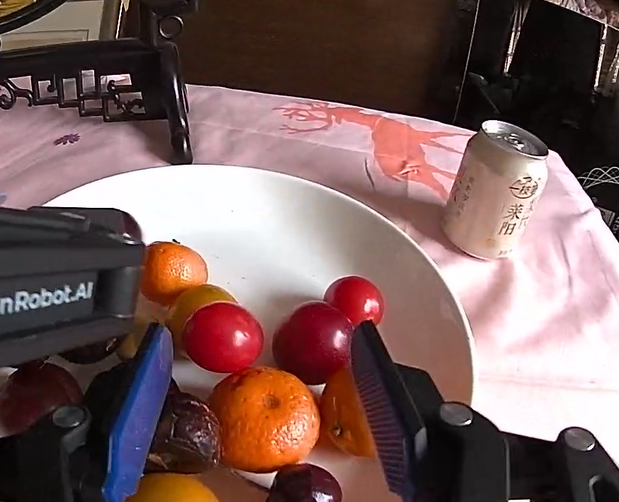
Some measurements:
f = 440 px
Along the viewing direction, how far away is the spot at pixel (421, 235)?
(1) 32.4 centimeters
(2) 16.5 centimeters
1

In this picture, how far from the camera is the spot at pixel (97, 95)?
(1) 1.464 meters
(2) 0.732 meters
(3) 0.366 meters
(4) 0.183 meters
3

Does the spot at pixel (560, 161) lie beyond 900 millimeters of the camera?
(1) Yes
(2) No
2

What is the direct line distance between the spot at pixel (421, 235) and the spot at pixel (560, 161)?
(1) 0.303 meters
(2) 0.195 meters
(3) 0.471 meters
1

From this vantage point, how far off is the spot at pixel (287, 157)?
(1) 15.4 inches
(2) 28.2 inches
1

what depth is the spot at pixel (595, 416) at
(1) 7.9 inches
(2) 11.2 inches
1

